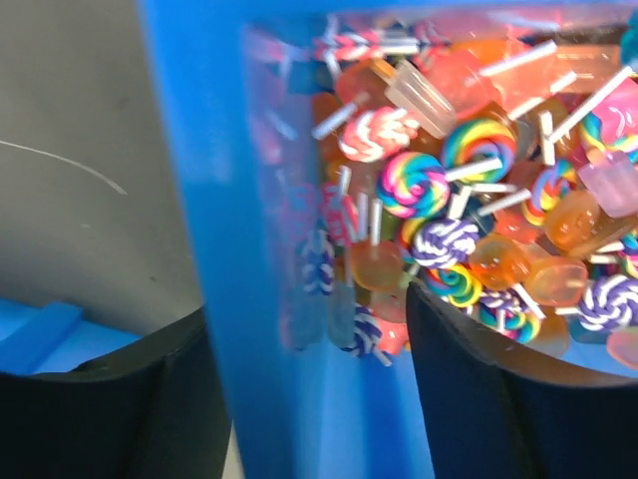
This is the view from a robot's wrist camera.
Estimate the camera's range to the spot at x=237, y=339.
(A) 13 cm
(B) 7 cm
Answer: (B)
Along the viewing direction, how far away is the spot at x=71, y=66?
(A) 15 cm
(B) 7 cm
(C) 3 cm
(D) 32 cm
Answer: (A)
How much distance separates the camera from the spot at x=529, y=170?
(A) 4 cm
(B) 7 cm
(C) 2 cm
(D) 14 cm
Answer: (D)
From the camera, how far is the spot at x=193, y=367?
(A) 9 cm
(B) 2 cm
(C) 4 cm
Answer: (A)
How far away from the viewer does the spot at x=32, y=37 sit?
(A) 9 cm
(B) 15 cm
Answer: (B)
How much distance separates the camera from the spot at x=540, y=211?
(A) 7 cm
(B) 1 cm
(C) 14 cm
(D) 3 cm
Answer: (C)
